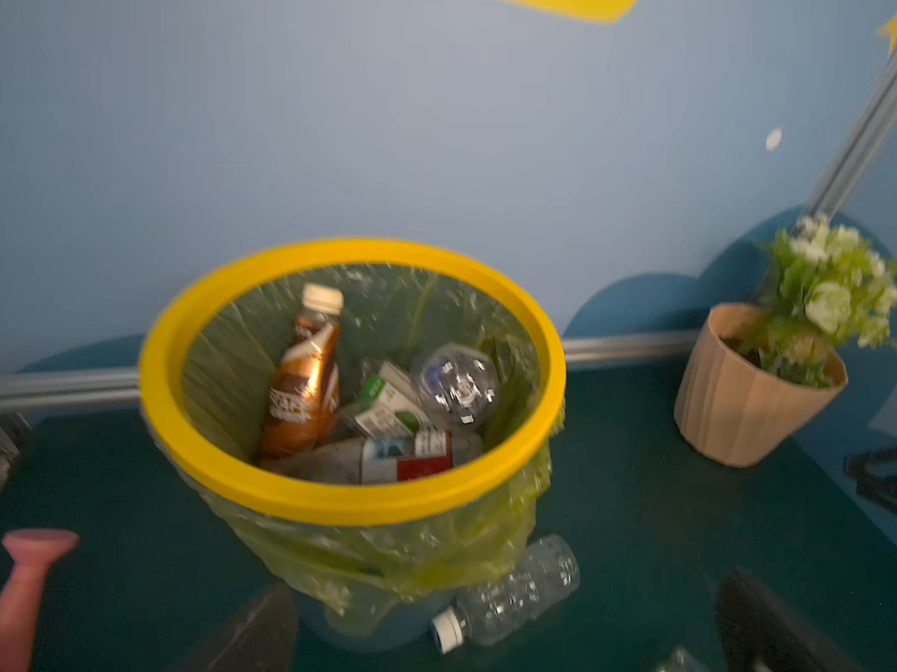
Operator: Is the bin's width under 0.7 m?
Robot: yes
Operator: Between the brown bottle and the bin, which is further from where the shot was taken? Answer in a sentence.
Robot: It would be the brown bottle.
